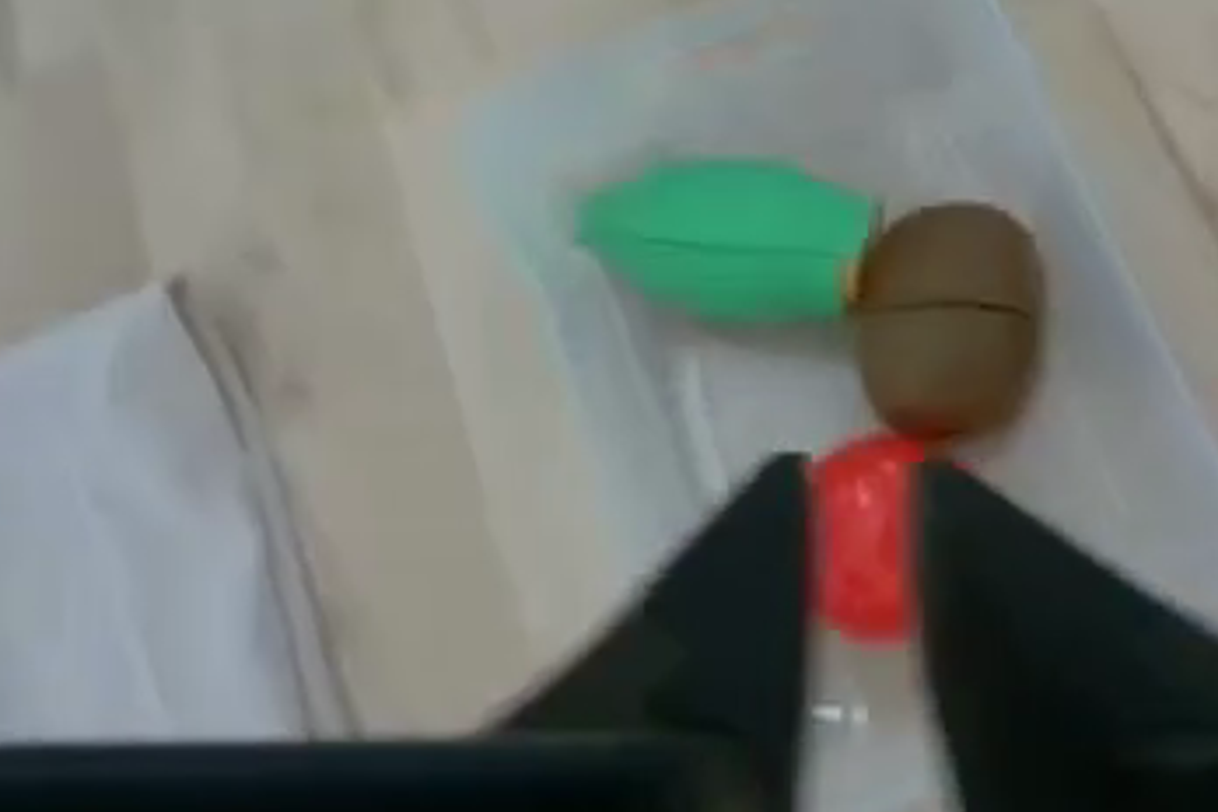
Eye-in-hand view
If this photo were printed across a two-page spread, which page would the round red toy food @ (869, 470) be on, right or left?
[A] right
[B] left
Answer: A
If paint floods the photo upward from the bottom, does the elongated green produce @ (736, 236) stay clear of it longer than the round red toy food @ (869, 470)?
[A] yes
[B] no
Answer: A
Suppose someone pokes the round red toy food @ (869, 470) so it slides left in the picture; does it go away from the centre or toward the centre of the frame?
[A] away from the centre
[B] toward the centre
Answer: B
